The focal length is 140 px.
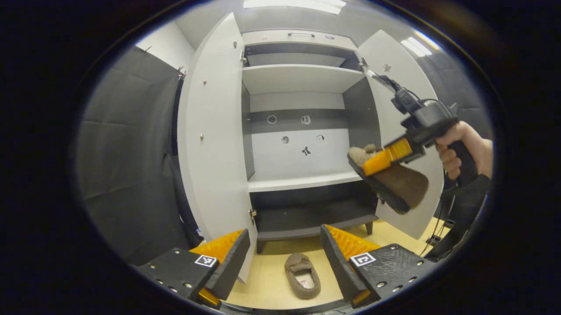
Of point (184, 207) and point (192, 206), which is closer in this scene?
point (192, 206)

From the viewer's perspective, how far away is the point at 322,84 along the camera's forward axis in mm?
588

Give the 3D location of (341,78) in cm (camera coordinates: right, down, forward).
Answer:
(28.1, -42.9, 50.8)

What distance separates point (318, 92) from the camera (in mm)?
683

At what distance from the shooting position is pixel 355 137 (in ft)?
2.111

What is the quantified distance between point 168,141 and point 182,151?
0.938m

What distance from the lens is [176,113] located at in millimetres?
815

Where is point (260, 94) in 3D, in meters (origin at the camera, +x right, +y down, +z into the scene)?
(-0.114, -0.400, 0.673)

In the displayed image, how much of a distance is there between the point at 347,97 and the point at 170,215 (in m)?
1.367

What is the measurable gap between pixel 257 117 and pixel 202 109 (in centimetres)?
54.1

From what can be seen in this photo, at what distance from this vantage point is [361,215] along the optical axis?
44.0cm

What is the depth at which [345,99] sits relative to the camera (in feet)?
2.187

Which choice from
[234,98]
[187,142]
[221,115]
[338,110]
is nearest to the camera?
[187,142]

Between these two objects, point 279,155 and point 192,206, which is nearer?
point 192,206

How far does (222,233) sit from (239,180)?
17.7cm

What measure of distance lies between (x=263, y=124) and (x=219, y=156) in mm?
503

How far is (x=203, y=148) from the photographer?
0.607ft

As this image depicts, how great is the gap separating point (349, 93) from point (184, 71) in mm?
1439

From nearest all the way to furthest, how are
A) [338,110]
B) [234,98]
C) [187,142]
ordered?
[187,142]
[234,98]
[338,110]

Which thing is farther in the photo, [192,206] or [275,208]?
[275,208]

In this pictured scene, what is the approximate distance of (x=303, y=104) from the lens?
0.693 m

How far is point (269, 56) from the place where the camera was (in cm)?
51.2

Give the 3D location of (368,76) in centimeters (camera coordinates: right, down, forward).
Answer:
(37.4, -40.7, 40.8)
